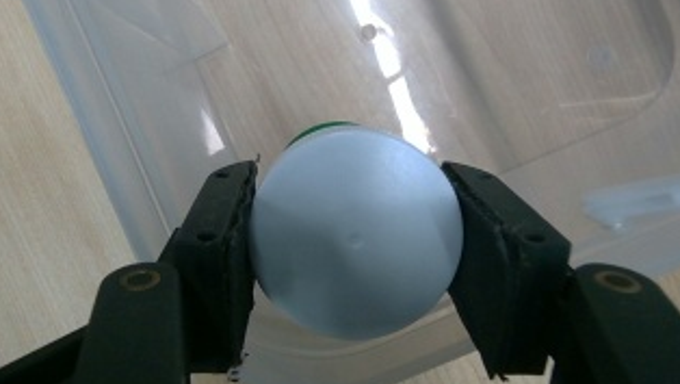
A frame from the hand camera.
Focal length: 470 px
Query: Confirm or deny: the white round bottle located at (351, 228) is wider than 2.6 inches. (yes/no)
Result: no
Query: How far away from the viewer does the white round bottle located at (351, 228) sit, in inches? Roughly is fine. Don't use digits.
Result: three inches
